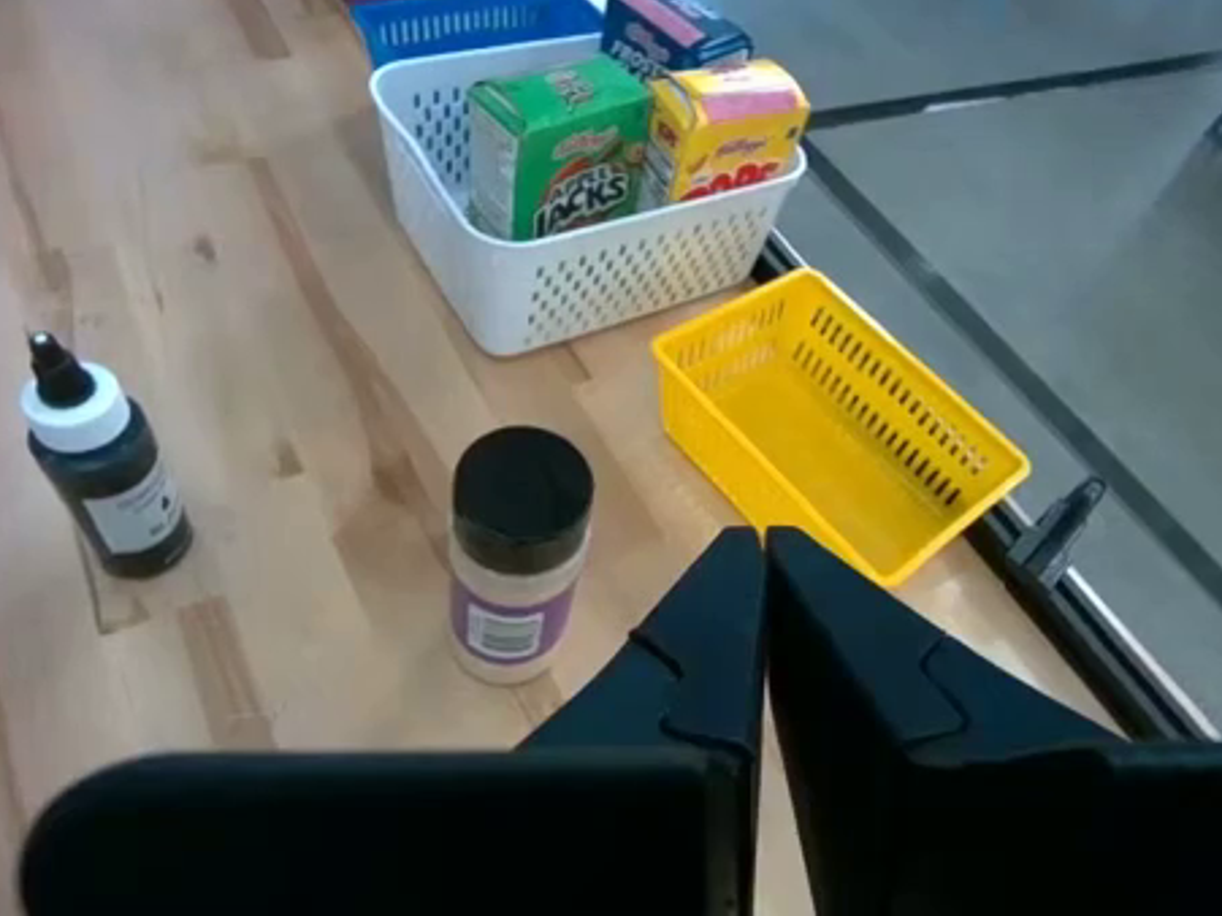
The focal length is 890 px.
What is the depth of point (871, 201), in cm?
202.0
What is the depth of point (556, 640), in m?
0.340
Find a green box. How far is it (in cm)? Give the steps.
Location: (556, 155)
Edge pixels: (469, 170), (648, 125)
Span in pixels = sqrt((648 - 469)^2 + (170 - 125)^2) = 185 px
Actual span ≈ 8.5 cm
Distance = focal length * actual span / span in pixels = 890 * 8.5 / 185 = 40.9 cm
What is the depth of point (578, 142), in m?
0.390
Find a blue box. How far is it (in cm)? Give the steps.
Location: (667, 20)
Edge pixels: (603, 32), (724, 16)
Span in pixels = sqrt((724 - 603)^2 + (32 - 16)^2) = 122 px
Actual span ≈ 6.4 cm
Distance = focal length * actual span / span in pixels = 890 * 6.4 / 122 = 46.7 cm
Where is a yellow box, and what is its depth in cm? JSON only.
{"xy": [730, 126], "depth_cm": 41.6}
